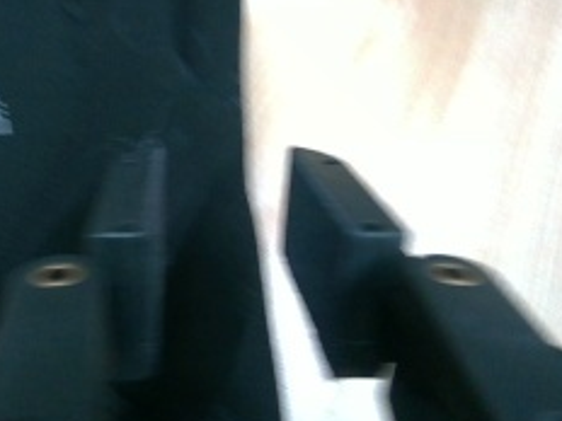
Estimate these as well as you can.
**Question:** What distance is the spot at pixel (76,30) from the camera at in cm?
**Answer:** I'd estimate 15.5 cm.

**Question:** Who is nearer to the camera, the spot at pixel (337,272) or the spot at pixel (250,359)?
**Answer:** The nearer one is the spot at pixel (337,272).

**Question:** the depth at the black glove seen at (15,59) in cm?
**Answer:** 14.4 cm, roughly.

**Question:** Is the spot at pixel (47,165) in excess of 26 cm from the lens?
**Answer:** No

